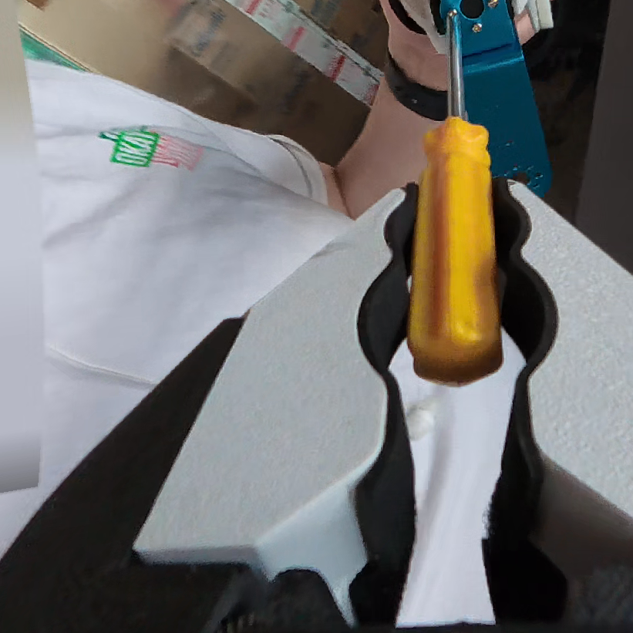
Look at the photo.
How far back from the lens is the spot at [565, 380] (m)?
It's about 0.078 m away.

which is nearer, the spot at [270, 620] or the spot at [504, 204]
The spot at [270, 620] is closer to the camera.

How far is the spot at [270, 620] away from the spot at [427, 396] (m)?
Looks like 0.246 m.

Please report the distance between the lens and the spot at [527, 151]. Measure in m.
Looks like 0.219 m.

